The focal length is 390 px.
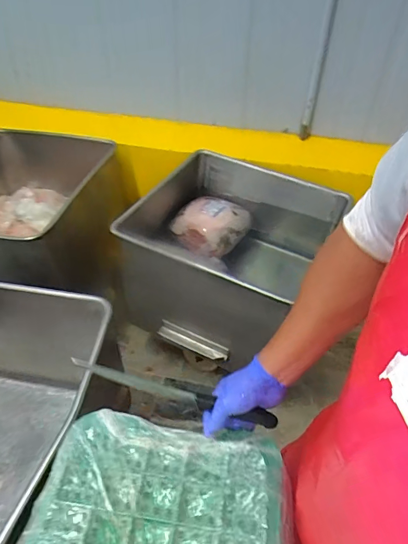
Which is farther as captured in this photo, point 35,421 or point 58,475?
point 35,421

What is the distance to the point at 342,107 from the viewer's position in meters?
1.353

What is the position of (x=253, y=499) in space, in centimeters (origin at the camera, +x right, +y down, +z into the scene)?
(7.2, 33.2, 57.3)

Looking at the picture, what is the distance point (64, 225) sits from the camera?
1416 millimetres

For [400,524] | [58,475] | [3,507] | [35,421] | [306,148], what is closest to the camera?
[400,524]

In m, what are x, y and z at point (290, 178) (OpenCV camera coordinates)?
(0.337, -0.363, 1.527)

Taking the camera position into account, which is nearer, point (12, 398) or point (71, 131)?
point (12, 398)

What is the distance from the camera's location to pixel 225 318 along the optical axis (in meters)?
1.289

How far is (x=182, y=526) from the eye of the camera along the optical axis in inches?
22.32

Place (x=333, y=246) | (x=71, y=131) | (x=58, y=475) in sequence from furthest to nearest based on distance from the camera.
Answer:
(x=71, y=131), (x=58, y=475), (x=333, y=246)

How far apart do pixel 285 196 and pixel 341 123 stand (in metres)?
0.326

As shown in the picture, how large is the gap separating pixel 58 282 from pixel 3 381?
1.352ft

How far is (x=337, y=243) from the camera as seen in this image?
1.693ft

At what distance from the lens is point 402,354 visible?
272 mm

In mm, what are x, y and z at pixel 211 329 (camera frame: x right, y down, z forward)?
(25, 194, 1326)

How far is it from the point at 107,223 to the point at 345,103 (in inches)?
37.96

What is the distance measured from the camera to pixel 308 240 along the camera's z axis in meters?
1.575

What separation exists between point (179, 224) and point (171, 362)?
587 mm

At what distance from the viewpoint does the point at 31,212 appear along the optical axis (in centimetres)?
154.5

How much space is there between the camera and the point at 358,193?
1.471 metres

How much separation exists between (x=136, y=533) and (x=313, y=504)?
27.6 cm

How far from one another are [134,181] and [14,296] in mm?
741
